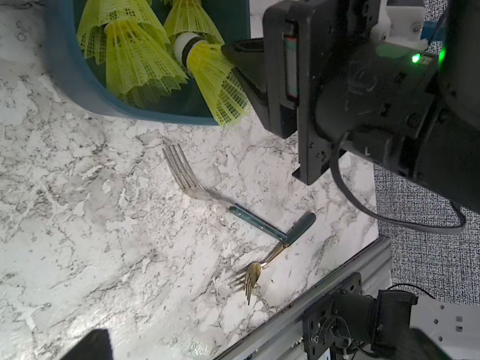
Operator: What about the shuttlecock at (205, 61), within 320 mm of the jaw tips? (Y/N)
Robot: Y.
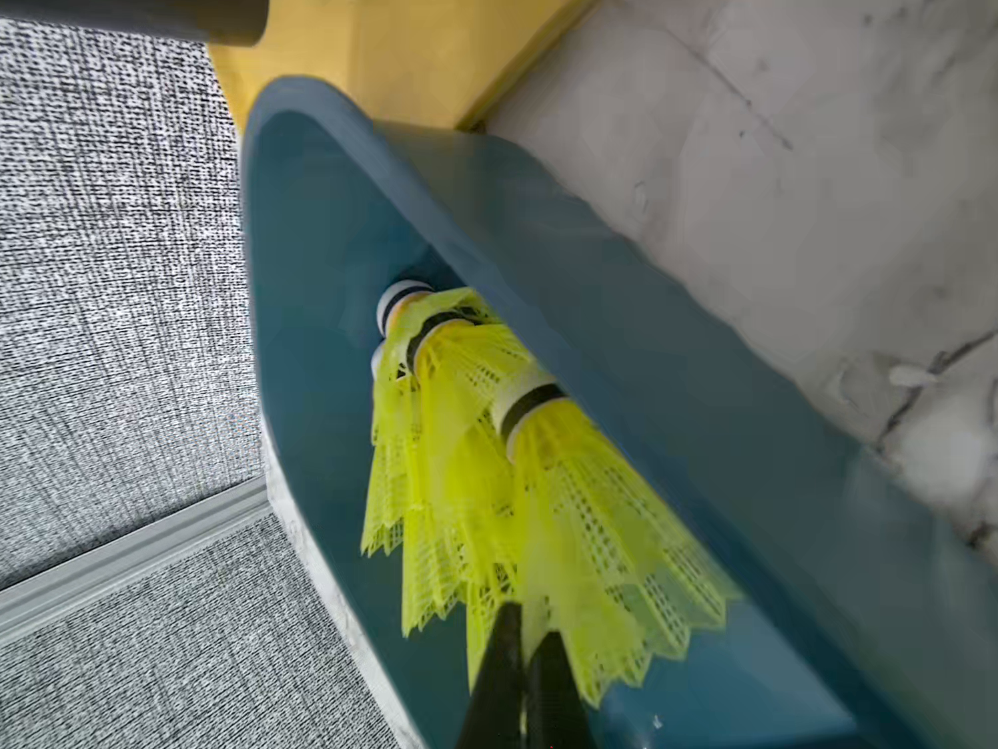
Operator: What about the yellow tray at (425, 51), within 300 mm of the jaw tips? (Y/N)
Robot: Y.
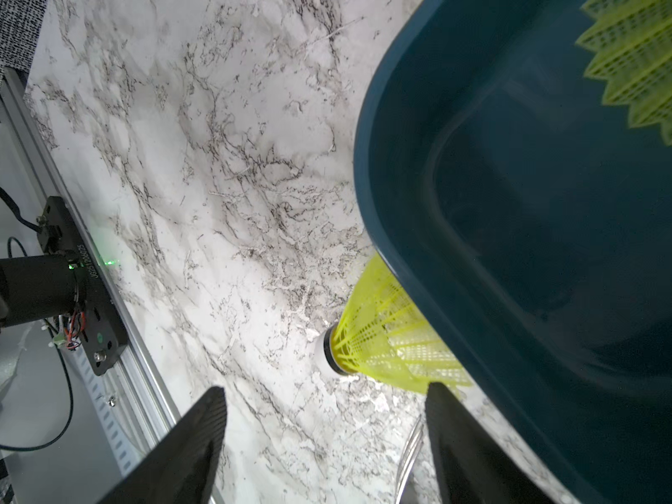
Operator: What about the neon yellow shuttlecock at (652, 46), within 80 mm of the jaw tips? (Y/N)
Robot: N.
